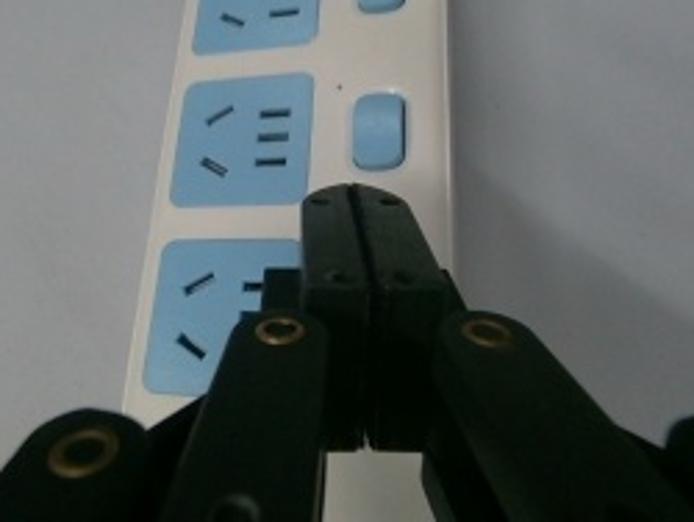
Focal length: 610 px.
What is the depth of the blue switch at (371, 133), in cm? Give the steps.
Physical size ≈ 1.1 cm
Edge pixels: (353, 133), (403, 133)
Apparent size = 403 − 353 = 50 px
Distance = focal length × physical size ÷ apparent size = 610 × 1.1 ÷ 50 = 13.4 cm
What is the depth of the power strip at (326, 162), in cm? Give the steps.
Physical size ≈ 7.0 cm
Edge pixels: (164, 139), (449, 180)
Apparent size = √((449 − 164)² + (180 − 139)²) = 288 px
Distance = focal length × physical size ÷ apparent size = 610 × 7.0 ÷ 288 = 14.8 cm
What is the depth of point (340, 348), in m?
0.075
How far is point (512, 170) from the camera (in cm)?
15.4
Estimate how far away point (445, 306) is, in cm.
7.4
